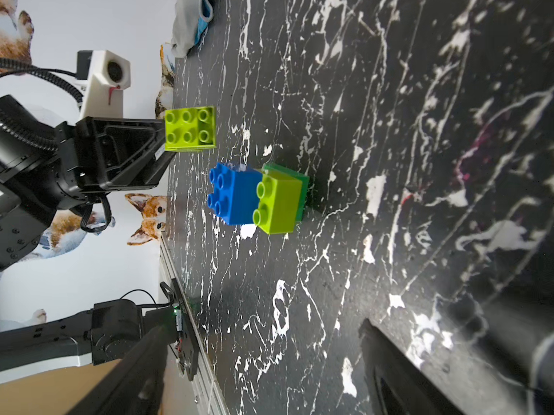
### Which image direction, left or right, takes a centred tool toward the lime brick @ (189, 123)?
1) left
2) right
1

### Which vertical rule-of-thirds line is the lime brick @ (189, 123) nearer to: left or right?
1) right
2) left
2

